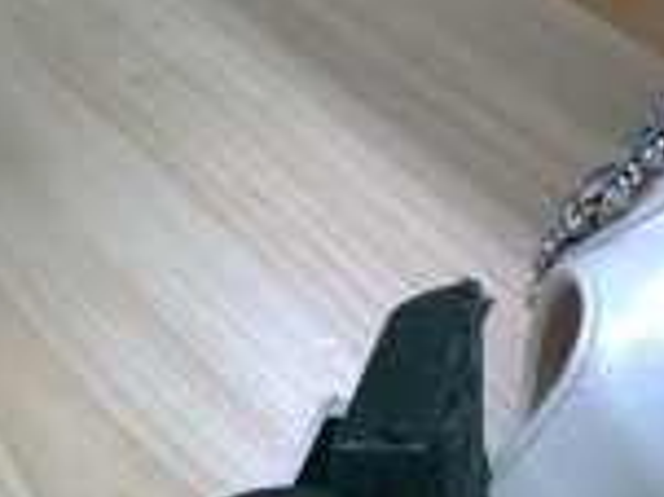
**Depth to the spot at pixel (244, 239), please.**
roughly 24 centimeters

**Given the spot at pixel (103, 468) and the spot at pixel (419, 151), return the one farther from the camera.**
the spot at pixel (419, 151)

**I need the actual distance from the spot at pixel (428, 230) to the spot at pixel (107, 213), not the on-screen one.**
roughly 8 centimeters

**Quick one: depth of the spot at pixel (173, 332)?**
roughly 23 centimeters

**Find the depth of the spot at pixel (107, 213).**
roughly 25 centimeters

